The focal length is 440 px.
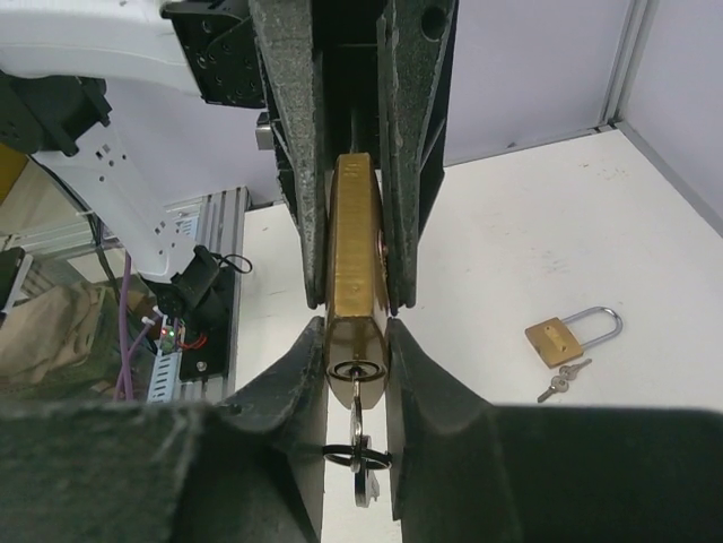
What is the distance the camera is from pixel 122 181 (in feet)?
1.474

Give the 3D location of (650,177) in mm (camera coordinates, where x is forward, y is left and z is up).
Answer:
(706, -465, 158)

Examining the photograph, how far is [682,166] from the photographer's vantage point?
2.302 feet

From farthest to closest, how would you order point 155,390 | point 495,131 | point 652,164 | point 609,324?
1. point 495,131
2. point 652,164
3. point 155,390
4. point 609,324

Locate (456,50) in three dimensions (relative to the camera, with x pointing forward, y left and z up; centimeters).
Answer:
(72.3, -15.5, 37.1)

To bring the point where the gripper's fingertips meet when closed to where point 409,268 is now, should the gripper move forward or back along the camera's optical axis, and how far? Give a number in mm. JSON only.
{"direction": "back", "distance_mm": 25}

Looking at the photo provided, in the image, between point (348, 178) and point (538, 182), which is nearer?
point (348, 178)

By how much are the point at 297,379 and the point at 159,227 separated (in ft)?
1.565

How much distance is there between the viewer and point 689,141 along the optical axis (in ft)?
2.225

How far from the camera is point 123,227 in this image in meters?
0.480

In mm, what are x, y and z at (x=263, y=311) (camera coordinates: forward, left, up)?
(664, 150, -56)

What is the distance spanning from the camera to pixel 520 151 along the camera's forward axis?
79.9cm

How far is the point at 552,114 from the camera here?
0.844 metres

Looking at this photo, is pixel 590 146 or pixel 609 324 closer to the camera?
pixel 609 324

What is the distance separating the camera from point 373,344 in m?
0.105

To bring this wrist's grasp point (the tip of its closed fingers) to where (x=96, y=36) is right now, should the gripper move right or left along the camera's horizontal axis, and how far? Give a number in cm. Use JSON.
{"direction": "left", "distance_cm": 17.1}

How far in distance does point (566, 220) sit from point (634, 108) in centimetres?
30.0

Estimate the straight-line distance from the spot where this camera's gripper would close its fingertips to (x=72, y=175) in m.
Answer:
0.401

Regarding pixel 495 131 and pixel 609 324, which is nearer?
pixel 609 324

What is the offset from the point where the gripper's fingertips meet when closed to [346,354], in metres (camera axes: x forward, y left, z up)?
(-0.042, 0.003, -0.002)

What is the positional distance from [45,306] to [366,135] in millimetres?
1098

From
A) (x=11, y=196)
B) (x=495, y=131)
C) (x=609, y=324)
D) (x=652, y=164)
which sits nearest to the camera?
(x=609, y=324)

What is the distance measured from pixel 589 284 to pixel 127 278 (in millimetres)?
623

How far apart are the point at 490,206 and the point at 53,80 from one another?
1.947ft

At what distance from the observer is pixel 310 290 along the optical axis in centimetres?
12.4

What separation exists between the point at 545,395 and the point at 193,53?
0.487 meters

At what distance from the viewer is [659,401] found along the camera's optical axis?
0.489 metres
